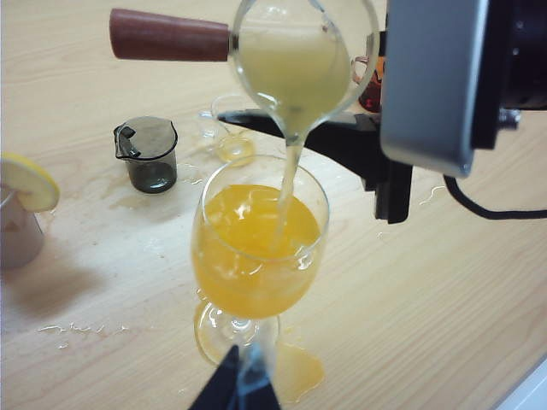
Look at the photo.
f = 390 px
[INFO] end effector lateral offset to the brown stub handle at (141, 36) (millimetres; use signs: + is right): -45
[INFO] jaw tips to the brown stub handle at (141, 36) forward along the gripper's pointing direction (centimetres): 9.8
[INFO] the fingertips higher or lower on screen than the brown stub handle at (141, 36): lower
